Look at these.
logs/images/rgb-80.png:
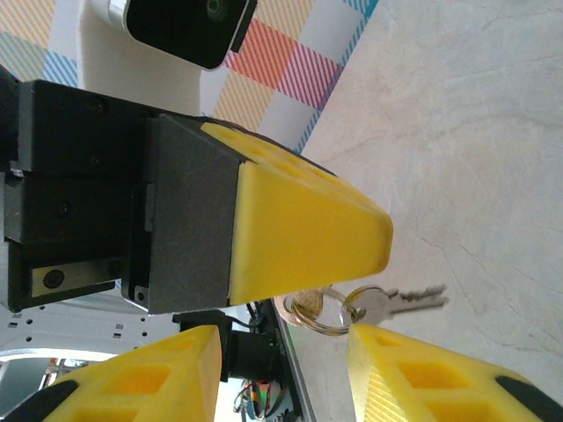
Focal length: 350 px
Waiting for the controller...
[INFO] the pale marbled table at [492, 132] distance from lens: 28.1 centimeters.
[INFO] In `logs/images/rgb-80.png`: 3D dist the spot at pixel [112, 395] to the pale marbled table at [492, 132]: 31.7 centimeters.
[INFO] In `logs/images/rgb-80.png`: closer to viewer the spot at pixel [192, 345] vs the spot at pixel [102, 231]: The spot at pixel [192, 345].
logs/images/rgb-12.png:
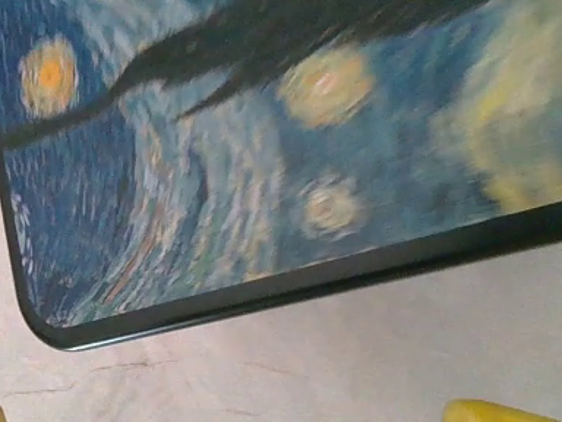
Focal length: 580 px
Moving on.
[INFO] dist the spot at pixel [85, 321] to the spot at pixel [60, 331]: 0.7 centimeters.
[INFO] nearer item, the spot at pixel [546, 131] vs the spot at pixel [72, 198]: The spot at pixel [546, 131].
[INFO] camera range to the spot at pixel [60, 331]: 11.8 centimeters.
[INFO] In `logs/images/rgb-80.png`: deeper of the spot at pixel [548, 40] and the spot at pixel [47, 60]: The spot at pixel [47, 60].
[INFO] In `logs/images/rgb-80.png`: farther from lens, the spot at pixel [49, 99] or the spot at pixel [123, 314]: The spot at pixel [123, 314].
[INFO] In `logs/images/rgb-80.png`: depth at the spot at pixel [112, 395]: 6.0 centimeters.
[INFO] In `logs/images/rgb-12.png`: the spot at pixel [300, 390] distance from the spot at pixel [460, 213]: 11.4 centimeters.
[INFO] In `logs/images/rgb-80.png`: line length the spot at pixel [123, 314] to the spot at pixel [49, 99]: 37.0 centimeters.
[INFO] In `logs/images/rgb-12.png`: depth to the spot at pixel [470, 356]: 17.2 centimeters.
